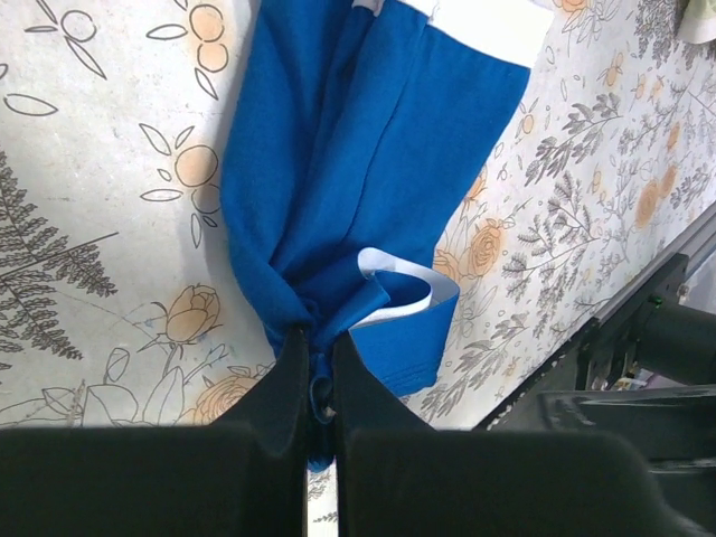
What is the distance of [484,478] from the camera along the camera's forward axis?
0.106 ft

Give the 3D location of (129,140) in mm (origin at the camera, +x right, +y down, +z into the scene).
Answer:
(-57, -32, 117)

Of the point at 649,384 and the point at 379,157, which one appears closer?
the point at 379,157

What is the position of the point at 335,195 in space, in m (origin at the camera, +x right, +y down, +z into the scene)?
(-0.007, -0.023, 0.149)

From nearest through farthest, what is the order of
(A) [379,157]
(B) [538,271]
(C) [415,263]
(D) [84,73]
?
(D) [84,73]
(A) [379,157]
(C) [415,263]
(B) [538,271]

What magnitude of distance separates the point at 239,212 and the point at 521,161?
6.37 inches

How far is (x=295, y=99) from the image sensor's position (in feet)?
0.466

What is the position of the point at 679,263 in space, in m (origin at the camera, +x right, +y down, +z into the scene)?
(0.301, -0.005, 0.463)

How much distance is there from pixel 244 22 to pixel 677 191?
1.409 ft

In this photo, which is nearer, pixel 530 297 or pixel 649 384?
pixel 530 297

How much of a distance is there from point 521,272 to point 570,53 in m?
0.116

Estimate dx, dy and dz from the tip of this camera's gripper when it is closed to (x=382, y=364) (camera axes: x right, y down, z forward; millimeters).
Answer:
(19, 15, 31)

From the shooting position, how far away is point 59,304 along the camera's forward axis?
0.381ft

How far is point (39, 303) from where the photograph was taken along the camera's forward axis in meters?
0.113

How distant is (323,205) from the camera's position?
0.482 feet

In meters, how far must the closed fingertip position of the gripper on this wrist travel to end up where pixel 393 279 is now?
0.036

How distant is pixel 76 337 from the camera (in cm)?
12.1

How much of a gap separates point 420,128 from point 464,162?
1.04 inches

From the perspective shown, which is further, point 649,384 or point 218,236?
point 649,384

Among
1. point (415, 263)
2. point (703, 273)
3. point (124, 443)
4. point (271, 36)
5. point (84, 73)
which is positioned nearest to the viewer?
point (124, 443)

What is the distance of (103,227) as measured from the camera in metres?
0.118

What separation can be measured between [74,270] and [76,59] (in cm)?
4.9

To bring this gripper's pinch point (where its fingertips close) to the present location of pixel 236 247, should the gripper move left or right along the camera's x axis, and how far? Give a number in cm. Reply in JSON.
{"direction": "left", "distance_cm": 2.5}

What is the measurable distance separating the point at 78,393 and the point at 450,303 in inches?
5.32

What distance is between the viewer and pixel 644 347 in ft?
1.339

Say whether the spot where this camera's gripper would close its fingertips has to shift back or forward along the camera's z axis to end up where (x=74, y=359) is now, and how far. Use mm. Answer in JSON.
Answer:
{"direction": "back", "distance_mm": 27}

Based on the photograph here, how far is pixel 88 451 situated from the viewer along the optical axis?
3.2 centimetres
